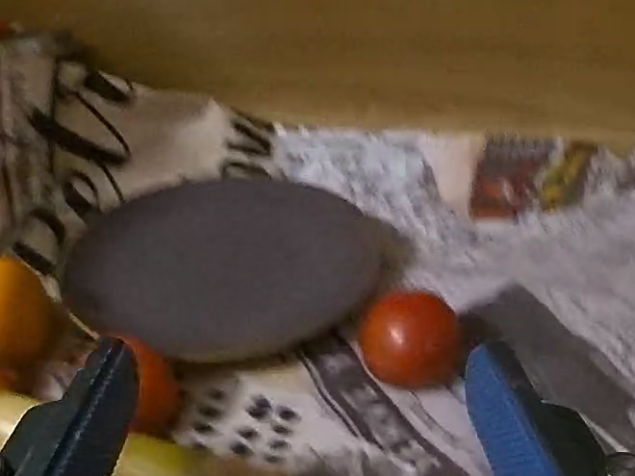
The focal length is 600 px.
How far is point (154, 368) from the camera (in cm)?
25.1
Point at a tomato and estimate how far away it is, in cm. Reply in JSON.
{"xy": [409, 338], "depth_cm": 27.0}
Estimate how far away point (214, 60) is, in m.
0.482
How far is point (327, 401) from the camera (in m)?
0.276
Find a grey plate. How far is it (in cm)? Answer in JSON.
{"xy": [227, 267], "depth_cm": 36.8}
